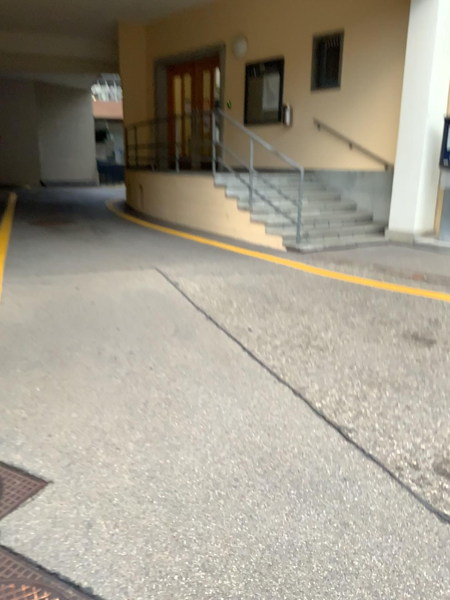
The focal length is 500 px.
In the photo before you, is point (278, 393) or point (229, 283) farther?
point (229, 283)

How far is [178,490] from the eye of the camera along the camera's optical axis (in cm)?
208

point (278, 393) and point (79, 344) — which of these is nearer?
point (278, 393)

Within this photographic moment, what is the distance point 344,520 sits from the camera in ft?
6.32

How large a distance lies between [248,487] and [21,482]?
957mm

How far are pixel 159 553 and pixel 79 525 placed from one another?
34cm

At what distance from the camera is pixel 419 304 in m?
4.57

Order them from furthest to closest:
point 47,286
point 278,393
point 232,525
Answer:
point 47,286
point 278,393
point 232,525

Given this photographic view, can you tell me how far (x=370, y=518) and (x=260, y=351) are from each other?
1.61m

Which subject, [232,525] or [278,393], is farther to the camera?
[278,393]

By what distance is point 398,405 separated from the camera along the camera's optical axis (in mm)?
2783

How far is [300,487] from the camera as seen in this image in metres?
2.12

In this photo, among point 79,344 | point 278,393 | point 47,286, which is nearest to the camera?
point 278,393

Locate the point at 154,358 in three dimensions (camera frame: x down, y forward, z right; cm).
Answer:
(43, 329, -46)

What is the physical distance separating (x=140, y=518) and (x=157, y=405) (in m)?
0.85

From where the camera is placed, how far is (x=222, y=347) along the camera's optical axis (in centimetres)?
350

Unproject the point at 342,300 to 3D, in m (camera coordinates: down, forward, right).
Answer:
(0.06, 4.60, 1.09)

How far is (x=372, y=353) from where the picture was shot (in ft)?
11.3

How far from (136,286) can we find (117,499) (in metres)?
2.83

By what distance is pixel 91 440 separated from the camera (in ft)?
7.87

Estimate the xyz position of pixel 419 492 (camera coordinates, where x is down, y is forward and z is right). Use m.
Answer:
(0.83, 2.10, 0.82)

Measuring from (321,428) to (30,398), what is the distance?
1.59 metres

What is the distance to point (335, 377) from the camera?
3096 millimetres
